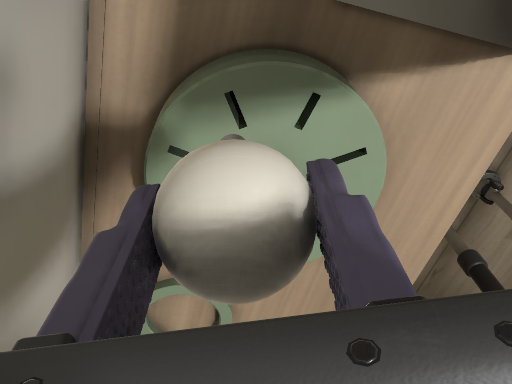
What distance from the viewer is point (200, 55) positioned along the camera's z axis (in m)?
0.294

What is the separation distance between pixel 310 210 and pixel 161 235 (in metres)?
0.046

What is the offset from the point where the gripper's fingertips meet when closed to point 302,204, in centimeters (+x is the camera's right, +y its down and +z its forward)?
(2.1, 0.3, -3.3)

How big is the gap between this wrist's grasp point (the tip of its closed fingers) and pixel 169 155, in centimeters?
15.7

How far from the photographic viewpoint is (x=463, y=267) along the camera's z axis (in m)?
0.850

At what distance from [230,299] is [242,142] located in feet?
0.159

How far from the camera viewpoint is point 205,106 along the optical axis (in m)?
0.278

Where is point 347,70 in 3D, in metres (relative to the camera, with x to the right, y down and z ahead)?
(0.070, -0.093, 0.306)

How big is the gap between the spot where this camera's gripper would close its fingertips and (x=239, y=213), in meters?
0.044

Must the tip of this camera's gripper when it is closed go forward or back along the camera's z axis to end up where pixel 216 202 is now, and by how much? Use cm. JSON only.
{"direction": "back", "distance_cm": 4.2}

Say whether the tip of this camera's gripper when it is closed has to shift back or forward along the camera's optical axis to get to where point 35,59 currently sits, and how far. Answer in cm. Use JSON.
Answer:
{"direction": "forward", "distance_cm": 5.3}

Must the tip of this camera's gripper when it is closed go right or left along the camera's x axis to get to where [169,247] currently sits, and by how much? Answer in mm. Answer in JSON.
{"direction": "left", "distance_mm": 18}

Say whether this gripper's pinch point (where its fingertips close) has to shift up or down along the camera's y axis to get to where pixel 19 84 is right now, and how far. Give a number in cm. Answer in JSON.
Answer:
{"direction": "up", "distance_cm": 5.3}

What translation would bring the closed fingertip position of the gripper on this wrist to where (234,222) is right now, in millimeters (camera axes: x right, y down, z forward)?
(1, 7, -44)

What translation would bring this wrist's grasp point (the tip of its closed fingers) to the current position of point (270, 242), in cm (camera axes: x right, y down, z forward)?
(1.1, 1.3, -4.1)

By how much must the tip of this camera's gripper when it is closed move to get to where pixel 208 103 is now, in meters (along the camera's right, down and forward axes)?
(-0.026, -0.062, 0.124)

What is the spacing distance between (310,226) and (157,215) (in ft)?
0.153

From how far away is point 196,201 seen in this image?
0.112 m

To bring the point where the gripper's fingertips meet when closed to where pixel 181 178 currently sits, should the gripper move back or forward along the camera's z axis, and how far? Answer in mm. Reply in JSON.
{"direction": "back", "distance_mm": 35}

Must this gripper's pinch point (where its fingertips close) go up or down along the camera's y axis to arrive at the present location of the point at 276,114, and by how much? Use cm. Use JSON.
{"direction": "up", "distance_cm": 5.6}
